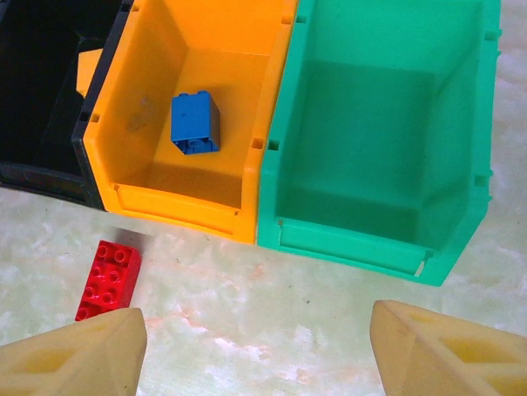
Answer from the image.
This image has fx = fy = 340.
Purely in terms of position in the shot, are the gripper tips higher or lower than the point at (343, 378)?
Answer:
higher
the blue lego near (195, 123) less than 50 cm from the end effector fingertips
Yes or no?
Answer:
yes
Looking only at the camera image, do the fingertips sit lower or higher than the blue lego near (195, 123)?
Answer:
lower
